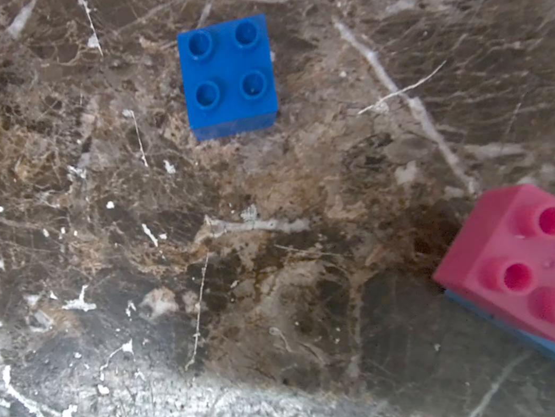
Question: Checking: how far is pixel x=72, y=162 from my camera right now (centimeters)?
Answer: 14.0 cm.

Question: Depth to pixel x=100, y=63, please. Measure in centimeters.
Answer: 14.4 cm.

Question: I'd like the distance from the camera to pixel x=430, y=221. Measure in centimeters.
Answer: 15.3 cm.

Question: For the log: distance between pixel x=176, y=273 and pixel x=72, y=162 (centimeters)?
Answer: 6.3 cm.

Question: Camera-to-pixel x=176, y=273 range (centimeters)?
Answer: 14.2 cm.

